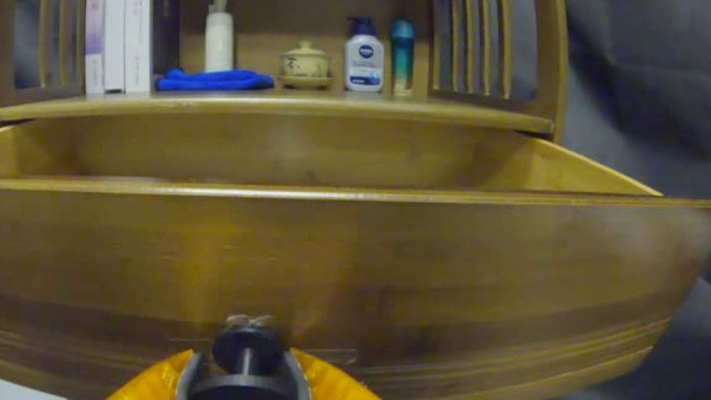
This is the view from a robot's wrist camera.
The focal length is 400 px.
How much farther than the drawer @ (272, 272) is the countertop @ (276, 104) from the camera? 161 millimeters
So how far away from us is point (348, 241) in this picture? 142 millimeters
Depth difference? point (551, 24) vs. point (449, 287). 164 millimeters
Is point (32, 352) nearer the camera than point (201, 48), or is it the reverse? Point (32, 352)
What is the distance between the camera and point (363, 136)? 414 millimeters
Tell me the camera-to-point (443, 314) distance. 161 millimeters
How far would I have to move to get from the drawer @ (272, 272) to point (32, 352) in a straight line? 140 millimeters
